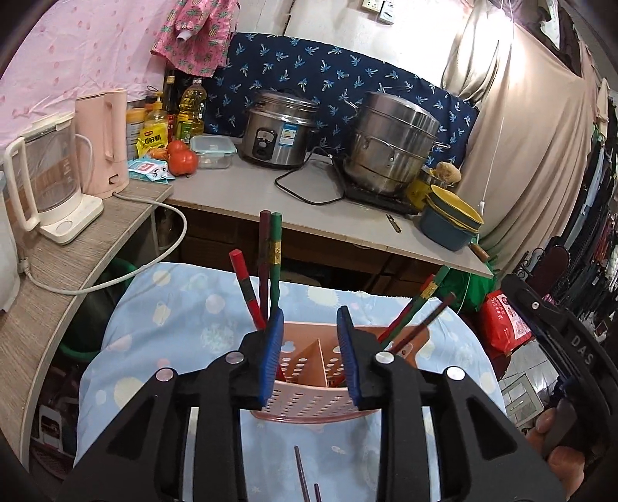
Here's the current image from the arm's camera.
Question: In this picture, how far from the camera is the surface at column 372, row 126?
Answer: Approximately 63.9 centimeters.

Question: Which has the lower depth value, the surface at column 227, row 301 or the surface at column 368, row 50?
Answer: The surface at column 227, row 301.

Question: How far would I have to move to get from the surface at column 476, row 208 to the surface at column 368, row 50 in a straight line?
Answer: Approximately 90.6 centimeters.

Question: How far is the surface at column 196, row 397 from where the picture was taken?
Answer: Approximately 6.1 centimeters.

